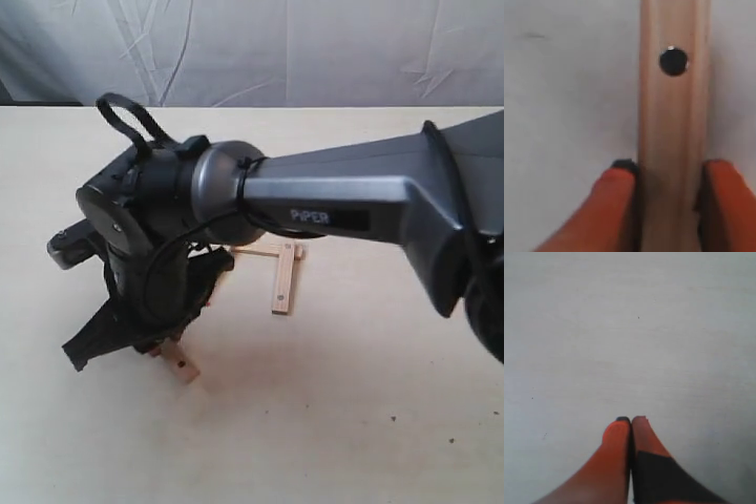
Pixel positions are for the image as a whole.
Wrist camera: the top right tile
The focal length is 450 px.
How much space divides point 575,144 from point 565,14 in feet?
0.14

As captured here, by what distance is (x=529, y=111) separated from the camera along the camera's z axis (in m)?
0.15

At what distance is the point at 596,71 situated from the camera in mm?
143

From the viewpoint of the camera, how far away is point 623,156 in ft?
0.49

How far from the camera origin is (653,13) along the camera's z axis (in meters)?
0.10

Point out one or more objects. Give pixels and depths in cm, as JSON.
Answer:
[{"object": "pale wooden stick", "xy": [672, 101], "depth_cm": 10.4}]

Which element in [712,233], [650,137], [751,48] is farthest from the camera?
[751,48]

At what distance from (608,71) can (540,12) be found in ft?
0.09

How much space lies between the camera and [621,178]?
0.10 meters

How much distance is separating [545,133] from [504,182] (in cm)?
2.2

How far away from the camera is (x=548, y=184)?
15.5cm

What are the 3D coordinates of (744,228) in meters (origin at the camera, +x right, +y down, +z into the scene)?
(0.021, 0.018, 0.082)

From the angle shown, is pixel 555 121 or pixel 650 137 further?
pixel 555 121

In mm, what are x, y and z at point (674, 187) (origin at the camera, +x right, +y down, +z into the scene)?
(10, 14, 101)

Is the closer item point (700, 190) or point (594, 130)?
point (700, 190)

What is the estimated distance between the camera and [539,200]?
0.16m

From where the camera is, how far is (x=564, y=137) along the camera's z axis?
150 millimetres
